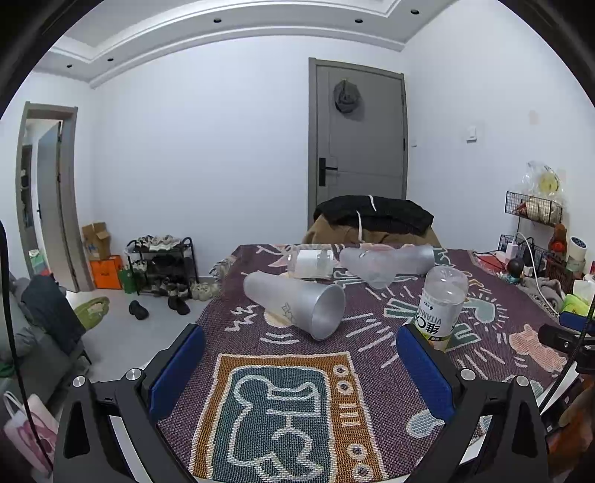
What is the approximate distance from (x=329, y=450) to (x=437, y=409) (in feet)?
0.556

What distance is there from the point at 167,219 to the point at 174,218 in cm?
7.5

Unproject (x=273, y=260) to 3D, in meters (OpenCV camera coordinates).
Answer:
(-0.070, 0.007, 0.627)

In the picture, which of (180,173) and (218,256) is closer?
(180,173)

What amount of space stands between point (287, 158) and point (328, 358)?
173.0 cm

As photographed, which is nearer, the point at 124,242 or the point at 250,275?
the point at 250,275

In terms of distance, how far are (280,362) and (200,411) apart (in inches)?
5.04

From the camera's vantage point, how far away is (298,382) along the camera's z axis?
255mm

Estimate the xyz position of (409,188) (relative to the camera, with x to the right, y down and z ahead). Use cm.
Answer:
(98.1, -62.2, 181.7)

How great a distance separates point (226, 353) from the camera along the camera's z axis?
0.297 m

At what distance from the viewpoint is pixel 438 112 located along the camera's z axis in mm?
1181

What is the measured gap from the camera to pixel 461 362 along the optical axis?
0.255 m

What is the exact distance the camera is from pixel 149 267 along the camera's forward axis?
1747 mm

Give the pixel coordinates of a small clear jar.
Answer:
(314,261)

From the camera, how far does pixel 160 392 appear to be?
2.41 inches

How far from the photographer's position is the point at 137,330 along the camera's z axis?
1.363m

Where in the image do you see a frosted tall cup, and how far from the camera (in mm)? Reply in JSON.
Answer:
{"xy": [298, 303], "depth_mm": 323}

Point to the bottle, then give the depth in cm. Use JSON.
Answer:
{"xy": [441, 307], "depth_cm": 23.8}

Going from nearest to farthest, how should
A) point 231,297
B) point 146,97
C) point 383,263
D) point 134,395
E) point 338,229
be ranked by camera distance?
1. point 134,395
2. point 231,297
3. point 383,263
4. point 338,229
5. point 146,97

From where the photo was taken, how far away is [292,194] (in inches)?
72.68
